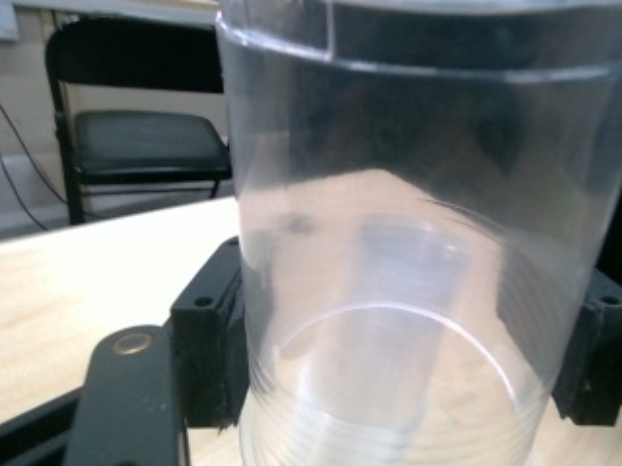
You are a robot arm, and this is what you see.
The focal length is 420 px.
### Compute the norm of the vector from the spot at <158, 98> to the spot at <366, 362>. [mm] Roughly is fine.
approx. 1509 millimeters

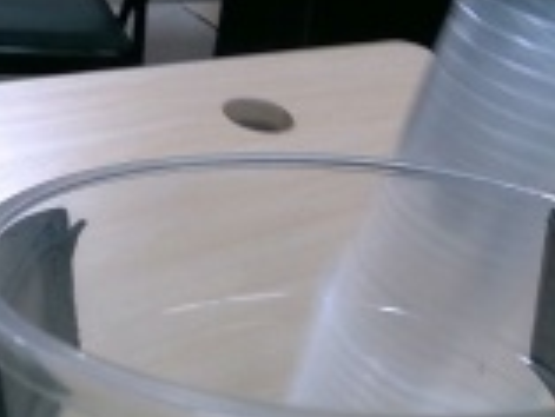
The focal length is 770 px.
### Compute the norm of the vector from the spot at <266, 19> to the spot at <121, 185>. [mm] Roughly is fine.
approx. 1498 millimeters

